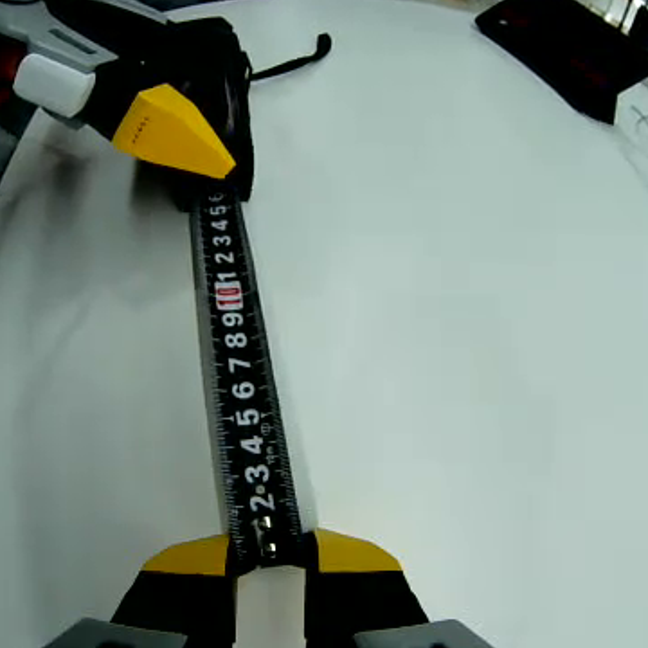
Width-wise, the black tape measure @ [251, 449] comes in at 0.023 m.
